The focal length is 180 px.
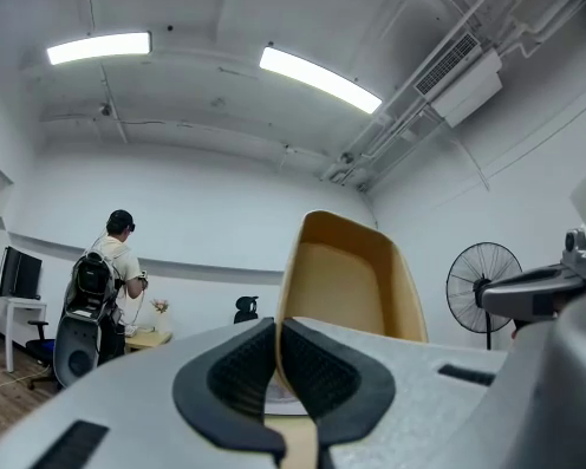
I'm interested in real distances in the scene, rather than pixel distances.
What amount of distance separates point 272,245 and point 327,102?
1.957 m

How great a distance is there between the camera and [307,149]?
2.356 meters

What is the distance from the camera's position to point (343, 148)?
2652mm

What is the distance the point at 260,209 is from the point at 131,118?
2084 millimetres

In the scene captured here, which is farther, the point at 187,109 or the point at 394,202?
the point at 394,202

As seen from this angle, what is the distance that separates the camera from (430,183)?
2.187 m

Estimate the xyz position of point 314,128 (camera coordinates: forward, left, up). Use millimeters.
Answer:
(2310, -328, 1508)

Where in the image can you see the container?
(352, 282)

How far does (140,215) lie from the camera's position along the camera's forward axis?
5.294ft

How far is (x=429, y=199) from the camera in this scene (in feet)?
7.201

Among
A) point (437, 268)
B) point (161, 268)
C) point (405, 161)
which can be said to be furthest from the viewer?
point (405, 161)

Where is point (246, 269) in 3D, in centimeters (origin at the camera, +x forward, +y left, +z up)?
(198.5, 53.5, -41.2)

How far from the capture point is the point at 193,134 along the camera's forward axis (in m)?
1.945

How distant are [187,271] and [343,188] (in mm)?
2764

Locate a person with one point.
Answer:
(128, 255)

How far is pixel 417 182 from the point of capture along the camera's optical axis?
7.773 feet

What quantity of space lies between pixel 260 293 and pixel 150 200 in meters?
1.732

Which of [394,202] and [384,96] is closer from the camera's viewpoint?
[384,96]

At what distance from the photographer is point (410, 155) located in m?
2.476
